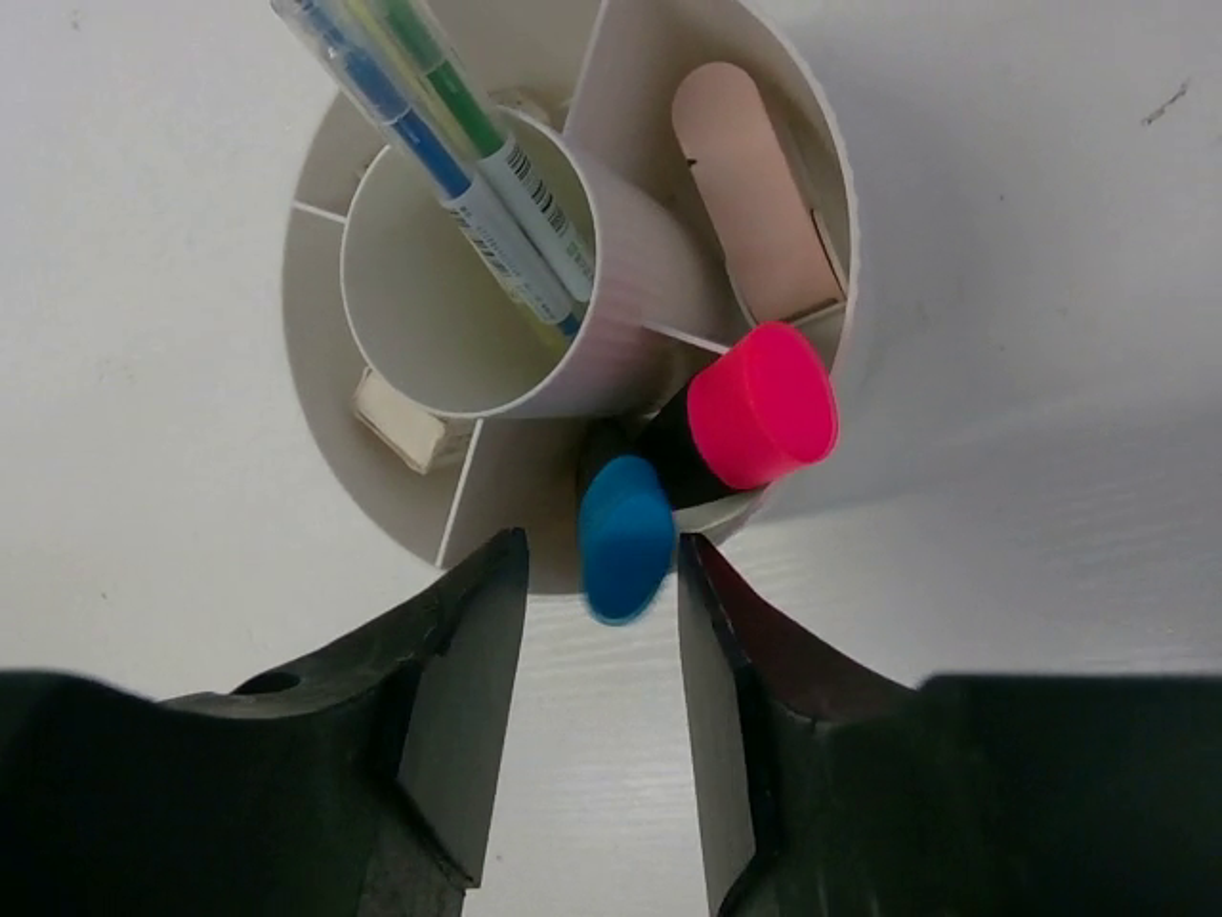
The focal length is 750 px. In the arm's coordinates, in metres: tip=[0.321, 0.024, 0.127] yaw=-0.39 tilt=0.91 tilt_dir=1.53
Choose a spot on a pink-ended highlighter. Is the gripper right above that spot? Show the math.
Pink-ended highlighter: pixel (762, 405)
Spot straight below the gripper: (598, 549)
Offset right in the image: about 0.037 m
Offset up in the image: about 0.028 m
Image right, in the arm's axes = (cos(yaw), sin(yaw)) = (cos(-0.39), sin(-0.39)) = (0.925, -0.380)
Image up, in the arm's axes = (-sin(yaw), cos(yaw)) = (0.380, 0.925)
Move = offset right * image right + offset up * image up = 0.037 * (0.925, -0.380) + 0.028 * (0.380, 0.925) = (0.045, 0.012) m
Target = tip + move = (0.321, 0.024) + (0.045, 0.012) = (0.366, 0.036) m
Length of the move = sqrt(0.045^2 + 0.012^2) = 0.047 m
Lined up (within 0.02 m)? 0.047 >= 0.02, so no
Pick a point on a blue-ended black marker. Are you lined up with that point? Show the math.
Blue-ended black marker: pixel (625, 537)
Spot straight below the gripper: (598, 549)
Offset right in the image: about 0.009 m
Offset up in the image: about 0.004 m
Image right, in the arm's axes = (cos(yaw), sin(yaw)) = (cos(-0.39), sin(-0.39)) = (0.925, -0.380)
Image up, in the arm's axes = (-sin(yaw), cos(yaw)) = (0.380, 0.925)
Move = offset right * image right + offset up * image up = 0.009 * (0.925, -0.380) + 0.004 * (0.380, 0.925) = (0.010, 0.000) m
Target = tip + move = (0.321, 0.024) + (0.010, 0.000) = (0.331, 0.024) m
Length of the move = sqrt(0.010^2 + 0.000^2) = 0.010 m
Lined up (within 0.02 m)? 0.010 < 0.02, so yes
